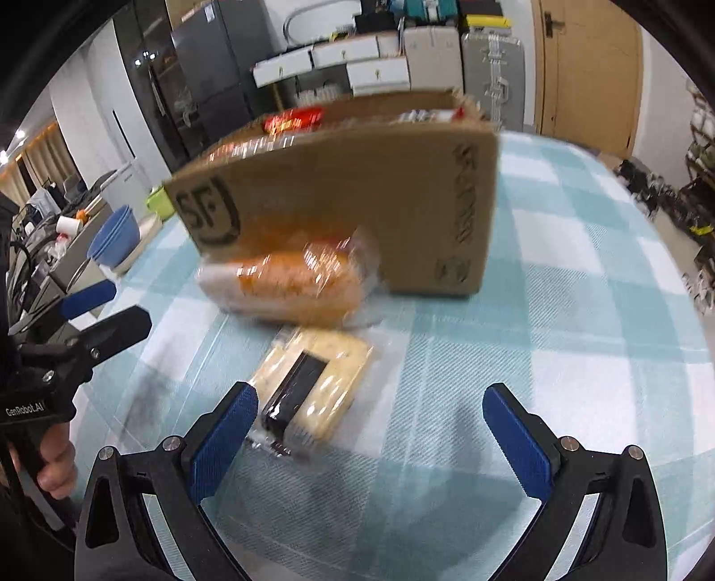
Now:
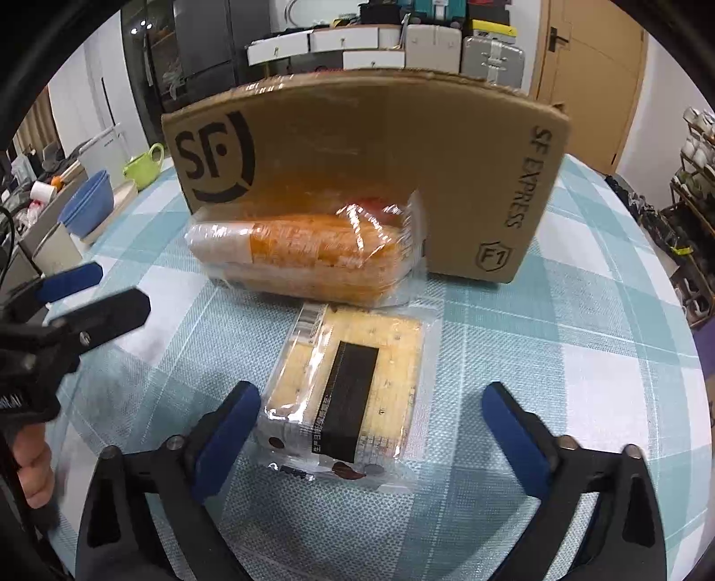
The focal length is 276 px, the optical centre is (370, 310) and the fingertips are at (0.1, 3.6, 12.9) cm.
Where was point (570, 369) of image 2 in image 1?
[541, 373]
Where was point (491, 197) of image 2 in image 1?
[431, 220]
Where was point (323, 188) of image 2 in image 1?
[292, 231]
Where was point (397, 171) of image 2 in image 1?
[347, 209]
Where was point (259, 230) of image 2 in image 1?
[245, 269]
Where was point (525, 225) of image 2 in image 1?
[475, 238]
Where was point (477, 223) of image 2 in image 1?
[428, 243]
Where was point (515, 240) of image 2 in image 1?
[470, 252]
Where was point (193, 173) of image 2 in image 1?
[195, 224]
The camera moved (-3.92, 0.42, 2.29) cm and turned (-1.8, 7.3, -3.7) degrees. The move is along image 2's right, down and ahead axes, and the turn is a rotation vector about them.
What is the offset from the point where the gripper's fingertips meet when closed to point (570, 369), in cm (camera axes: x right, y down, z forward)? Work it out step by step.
Same point in image 1: (541, 373)
Lens distortion: too large to triangulate
Depth: about 13.3 cm
Right of the camera: about 12.3 cm
Down from the camera: about 3.6 cm
Offset = (right, down, depth) - fingertips = (12.3, 3.6, 13.3) - (0.1, 3.6, 12.9) = (12.2, 0.0, 0.4) cm
If I closed now, would that point be between the fingertips? no
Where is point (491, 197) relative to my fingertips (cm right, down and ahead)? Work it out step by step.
Same point in image 1: (431, 220)
Lens distortion: too large to triangulate
Depth: about 11.2 cm
Right of the camera: about 5.7 cm
Down from the camera: about -5.3 cm
Offset = (right, down, depth) - fingertips = (5.7, -5.3, 11.2) - (0.1, 3.6, 12.9) = (5.6, -8.9, -1.7) cm
If I closed now, would that point be between the fingertips? no
